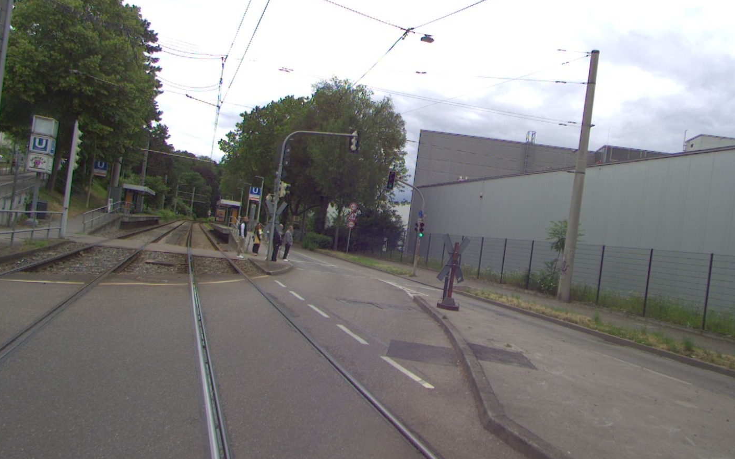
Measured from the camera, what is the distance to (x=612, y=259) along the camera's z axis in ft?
80.9

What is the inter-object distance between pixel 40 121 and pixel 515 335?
23677 millimetres

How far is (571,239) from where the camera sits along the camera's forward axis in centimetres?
2201

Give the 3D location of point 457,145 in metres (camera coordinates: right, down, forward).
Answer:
(8.78, -7.84, 49.55)

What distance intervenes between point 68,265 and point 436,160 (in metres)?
38.9

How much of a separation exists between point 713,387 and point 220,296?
9.40 meters

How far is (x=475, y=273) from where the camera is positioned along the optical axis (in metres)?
31.0

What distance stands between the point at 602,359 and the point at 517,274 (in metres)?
18.6

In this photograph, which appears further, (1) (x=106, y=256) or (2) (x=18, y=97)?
(2) (x=18, y=97)

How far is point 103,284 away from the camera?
33.7 feet

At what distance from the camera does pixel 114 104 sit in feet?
101

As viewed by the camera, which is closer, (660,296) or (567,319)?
(567,319)

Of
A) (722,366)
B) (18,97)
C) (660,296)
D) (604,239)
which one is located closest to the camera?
(722,366)

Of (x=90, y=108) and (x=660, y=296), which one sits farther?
(x=90, y=108)

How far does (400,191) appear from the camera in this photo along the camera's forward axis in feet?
203

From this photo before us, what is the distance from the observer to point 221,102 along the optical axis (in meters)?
18.8

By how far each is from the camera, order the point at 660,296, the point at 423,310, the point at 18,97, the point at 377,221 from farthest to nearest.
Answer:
the point at 377,221 > the point at 18,97 > the point at 660,296 > the point at 423,310

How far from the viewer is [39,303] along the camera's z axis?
7786 mm

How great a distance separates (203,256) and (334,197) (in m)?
24.6

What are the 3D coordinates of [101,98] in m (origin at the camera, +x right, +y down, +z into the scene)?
(-14.76, -7.03, 30.87)

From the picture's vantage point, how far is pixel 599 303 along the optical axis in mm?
20853

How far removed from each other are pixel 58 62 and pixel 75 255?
17.8m

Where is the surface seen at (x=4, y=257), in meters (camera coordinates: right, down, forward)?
(-7.86, 0.61, 12.17)
